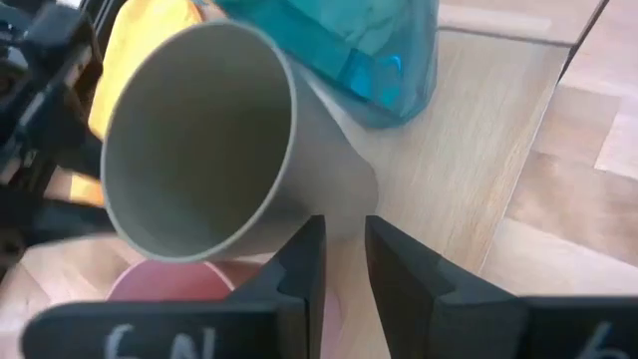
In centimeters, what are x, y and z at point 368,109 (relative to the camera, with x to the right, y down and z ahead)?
(2.6, -3.7, 17.0)

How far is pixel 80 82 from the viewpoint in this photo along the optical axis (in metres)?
0.181

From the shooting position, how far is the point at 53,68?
165mm

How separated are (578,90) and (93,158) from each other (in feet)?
0.989

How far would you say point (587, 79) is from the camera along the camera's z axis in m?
0.209

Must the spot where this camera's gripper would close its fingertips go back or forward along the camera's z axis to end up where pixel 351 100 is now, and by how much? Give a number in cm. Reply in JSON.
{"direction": "forward", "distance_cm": 4.6}

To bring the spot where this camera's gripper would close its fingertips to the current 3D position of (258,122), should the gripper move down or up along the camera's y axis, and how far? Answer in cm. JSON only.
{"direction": "up", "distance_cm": 4.5}

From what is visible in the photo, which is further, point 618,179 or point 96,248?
point 96,248

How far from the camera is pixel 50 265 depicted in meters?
0.393

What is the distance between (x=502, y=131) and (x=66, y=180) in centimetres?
48.7

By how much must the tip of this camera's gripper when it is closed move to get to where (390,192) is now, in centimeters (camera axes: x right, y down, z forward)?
(3.4, -1.0, 9.4)

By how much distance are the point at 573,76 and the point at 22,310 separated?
610mm

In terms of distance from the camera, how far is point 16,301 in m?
0.407

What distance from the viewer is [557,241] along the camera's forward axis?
0.199 metres

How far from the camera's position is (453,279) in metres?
0.066

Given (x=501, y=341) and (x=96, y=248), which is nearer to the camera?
(x=501, y=341)

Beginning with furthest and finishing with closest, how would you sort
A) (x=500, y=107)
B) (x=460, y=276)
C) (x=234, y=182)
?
(x=500, y=107) → (x=234, y=182) → (x=460, y=276)

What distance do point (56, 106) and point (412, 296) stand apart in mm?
193

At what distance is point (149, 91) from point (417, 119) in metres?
0.154

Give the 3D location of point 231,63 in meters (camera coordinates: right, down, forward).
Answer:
(-0.030, -0.040, 0.111)

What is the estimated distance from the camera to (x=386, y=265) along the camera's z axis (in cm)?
8.6

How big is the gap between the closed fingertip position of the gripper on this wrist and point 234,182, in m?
0.072

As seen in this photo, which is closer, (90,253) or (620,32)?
(620,32)

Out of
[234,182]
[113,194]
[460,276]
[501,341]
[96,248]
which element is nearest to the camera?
[501,341]

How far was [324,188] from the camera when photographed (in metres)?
0.113

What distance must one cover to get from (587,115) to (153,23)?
1.433 feet

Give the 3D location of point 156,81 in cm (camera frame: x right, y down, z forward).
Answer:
(-5.4, -3.3, 10.9)
